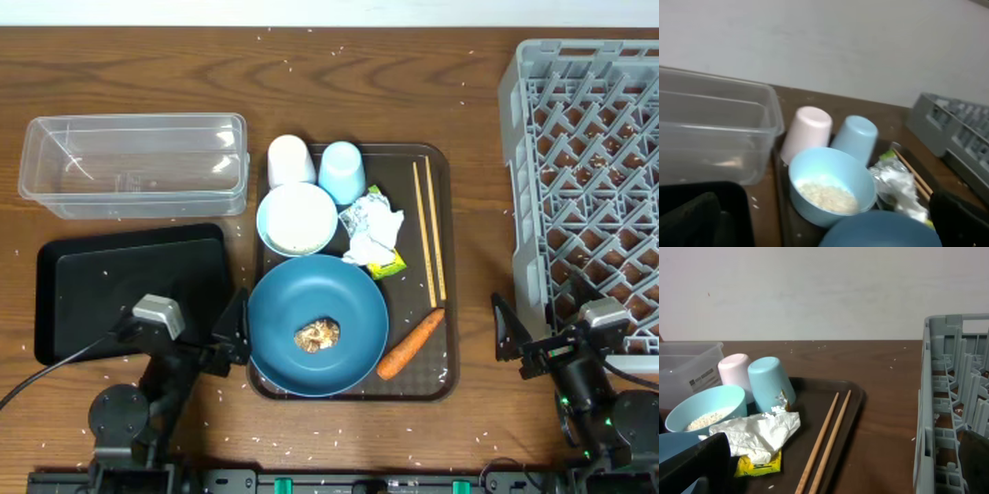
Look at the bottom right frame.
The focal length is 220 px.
### How far are the pincers' tips from the wrapper near (758, 436) (centimeters)? A rough figure will do.
roughly 25 cm

